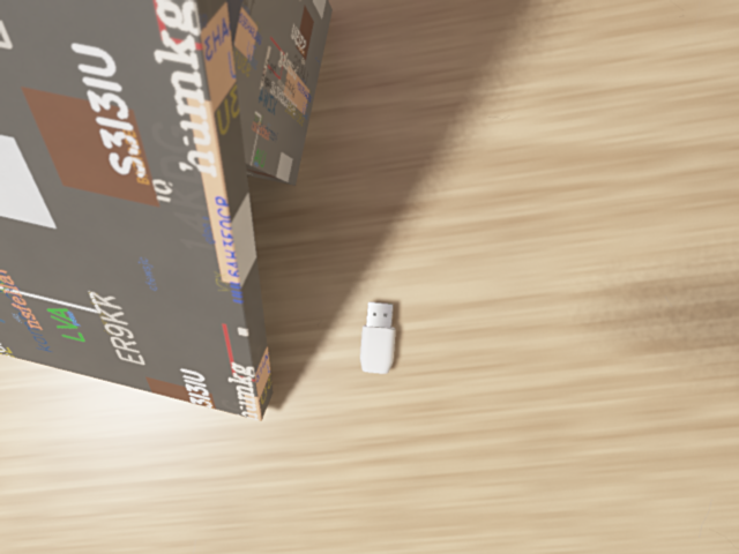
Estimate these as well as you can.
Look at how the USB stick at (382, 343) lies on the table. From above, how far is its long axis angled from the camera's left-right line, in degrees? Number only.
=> 85
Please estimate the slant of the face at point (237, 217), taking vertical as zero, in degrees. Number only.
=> 0
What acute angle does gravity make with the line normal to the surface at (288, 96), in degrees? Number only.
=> 90
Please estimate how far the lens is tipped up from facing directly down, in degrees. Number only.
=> 7
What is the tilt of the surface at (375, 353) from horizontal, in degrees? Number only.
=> 0
